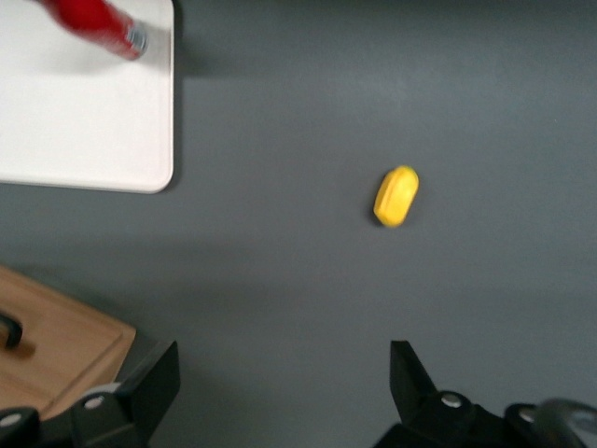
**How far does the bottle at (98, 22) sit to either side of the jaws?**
left by 20.2 cm

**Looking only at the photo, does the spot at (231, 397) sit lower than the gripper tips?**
yes

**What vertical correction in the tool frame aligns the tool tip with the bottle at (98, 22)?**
up by 23.1 cm

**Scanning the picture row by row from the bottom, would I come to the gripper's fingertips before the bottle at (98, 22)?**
yes

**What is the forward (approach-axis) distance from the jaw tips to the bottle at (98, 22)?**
about 24.1 cm

